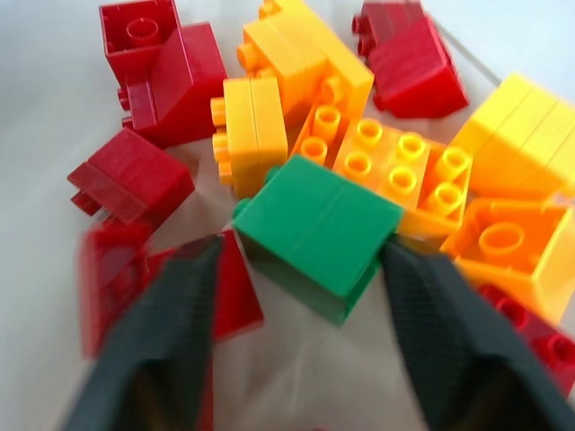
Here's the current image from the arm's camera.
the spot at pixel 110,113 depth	15 centimeters
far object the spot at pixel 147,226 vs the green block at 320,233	the spot at pixel 147,226
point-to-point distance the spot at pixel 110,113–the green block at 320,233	11 centimeters
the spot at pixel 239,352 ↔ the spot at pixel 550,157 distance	11 centimeters
